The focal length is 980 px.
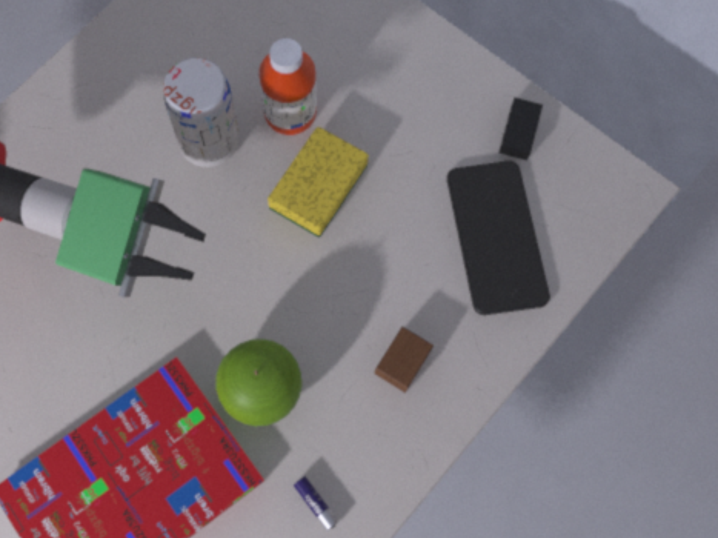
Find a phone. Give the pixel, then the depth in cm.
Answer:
[497, 239], 97.9 cm

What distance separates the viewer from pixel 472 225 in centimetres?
98.2

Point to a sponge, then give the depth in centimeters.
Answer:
(319,182), 97.2 centimeters

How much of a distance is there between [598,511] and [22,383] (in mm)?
961

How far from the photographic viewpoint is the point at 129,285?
84.2cm

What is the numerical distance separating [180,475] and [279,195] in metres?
0.282

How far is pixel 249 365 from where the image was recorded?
86.8 centimetres

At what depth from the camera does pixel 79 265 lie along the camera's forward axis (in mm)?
834

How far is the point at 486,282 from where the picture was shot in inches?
37.98

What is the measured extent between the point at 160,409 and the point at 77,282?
160mm

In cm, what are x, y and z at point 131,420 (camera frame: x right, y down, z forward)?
(-21.0, 14.0, 90.2)

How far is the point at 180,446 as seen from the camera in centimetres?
89.6

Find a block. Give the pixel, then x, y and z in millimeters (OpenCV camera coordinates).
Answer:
(520, 128), at (163, -143, 1004)

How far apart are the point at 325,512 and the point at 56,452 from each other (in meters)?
0.250

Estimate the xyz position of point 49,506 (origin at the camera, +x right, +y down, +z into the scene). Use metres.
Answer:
(-0.277, 0.213, 0.876)

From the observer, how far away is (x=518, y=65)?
139.5 centimetres

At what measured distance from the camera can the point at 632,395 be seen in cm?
160.7
